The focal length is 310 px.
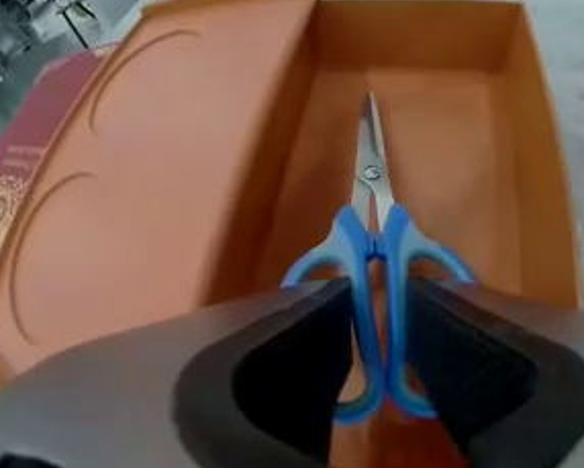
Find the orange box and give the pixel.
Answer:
[550,162]

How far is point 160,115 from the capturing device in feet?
0.483

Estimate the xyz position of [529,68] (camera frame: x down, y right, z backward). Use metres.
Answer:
(-0.072, 0.109, -0.100)

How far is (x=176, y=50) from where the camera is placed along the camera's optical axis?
0.534 feet

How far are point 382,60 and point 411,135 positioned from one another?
0.190ft

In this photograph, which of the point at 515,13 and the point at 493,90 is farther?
the point at 493,90

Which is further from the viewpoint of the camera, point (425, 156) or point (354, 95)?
point (354, 95)

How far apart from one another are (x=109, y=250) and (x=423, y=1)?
193 mm

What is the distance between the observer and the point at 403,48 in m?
0.154

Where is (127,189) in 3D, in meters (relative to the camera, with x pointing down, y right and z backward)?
(-0.017, -0.074, -0.139)

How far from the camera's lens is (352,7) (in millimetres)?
139

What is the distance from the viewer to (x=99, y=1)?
0.602 m

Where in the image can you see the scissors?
(370, 162)

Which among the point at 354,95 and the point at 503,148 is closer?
the point at 503,148

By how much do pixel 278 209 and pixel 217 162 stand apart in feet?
0.179

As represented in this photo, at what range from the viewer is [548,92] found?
8.7cm

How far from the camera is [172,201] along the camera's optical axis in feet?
0.424

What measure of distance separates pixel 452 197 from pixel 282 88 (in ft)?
0.334

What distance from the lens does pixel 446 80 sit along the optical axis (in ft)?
0.524
